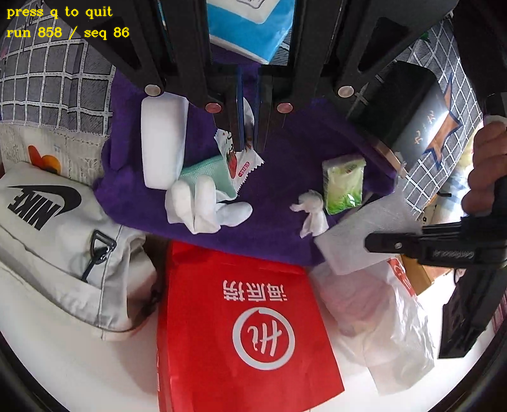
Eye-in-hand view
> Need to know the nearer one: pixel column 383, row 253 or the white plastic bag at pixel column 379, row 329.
pixel column 383, row 253
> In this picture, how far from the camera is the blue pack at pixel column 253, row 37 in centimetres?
roughly 9.3 cm
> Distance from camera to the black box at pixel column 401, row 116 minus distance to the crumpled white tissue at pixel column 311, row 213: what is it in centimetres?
roughly -11.8 cm
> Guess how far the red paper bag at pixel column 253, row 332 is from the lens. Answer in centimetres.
roughly 18.7 cm
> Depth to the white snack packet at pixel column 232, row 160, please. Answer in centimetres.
roughly 13.8 cm
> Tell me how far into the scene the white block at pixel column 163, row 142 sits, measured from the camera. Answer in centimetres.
roughly 13.8 cm
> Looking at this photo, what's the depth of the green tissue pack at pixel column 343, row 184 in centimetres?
roughly 21.1 cm
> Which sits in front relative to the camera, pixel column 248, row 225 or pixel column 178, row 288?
pixel column 178, row 288
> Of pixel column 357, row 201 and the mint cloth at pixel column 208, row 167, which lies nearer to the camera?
the mint cloth at pixel column 208, row 167
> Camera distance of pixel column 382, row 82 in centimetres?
roughly 16.3 cm
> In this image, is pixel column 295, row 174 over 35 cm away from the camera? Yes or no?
no
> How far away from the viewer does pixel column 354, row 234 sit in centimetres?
roughly 17.0 cm
